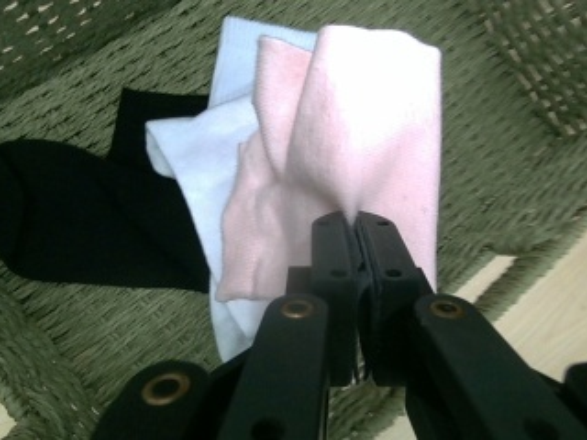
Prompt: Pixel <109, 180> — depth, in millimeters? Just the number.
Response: 228

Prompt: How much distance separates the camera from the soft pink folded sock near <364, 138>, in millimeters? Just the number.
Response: 123

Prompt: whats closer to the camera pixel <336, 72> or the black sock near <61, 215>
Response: pixel <336, 72>

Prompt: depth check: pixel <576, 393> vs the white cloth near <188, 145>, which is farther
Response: white cloth near <188, 145>

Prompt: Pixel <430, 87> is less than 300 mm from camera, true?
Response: Yes.

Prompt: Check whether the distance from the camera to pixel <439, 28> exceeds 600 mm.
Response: No.

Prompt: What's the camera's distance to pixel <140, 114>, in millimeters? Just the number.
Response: 245

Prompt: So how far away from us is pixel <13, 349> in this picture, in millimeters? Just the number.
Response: 197

